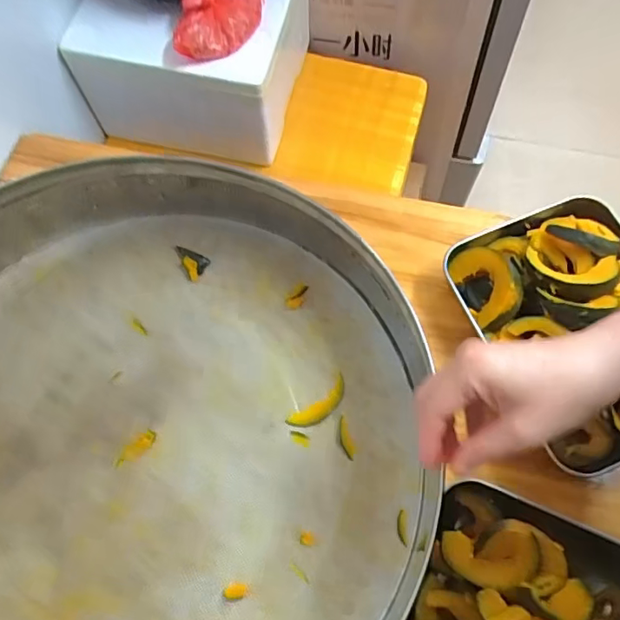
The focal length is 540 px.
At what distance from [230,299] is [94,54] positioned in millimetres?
395

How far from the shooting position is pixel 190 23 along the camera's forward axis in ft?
2.215

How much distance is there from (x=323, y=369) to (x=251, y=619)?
0.738ft

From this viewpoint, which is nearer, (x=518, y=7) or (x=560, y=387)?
(x=560, y=387)

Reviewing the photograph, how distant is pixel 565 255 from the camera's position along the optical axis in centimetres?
51.8

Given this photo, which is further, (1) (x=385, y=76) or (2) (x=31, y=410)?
(1) (x=385, y=76)

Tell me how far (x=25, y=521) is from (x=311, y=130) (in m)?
0.631

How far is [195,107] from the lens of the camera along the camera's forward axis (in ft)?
2.454

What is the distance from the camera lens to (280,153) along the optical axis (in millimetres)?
829

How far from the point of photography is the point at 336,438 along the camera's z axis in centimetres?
50.7

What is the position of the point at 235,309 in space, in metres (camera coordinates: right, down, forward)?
(-0.075, 0.000, 0.555)

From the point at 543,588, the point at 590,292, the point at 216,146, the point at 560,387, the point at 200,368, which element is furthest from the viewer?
the point at 216,146

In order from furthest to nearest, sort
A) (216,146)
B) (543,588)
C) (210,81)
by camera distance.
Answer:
(216,146) → (210,81) → (543,588)

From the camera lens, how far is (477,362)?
308mm

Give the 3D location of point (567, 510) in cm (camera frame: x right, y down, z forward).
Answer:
(24.3, 18.9, 49.5)

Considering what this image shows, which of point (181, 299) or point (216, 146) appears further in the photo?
point (216, 146)

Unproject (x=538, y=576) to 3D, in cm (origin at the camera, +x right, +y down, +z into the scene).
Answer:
(18.8, 21.8, 43.1)

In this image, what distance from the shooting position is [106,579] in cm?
46.7

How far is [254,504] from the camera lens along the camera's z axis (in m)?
0.483

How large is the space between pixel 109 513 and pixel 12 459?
10.7cm

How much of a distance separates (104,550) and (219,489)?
4.22 inches

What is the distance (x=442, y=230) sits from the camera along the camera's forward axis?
0.607 meters

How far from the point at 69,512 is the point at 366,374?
29.4 centimetres
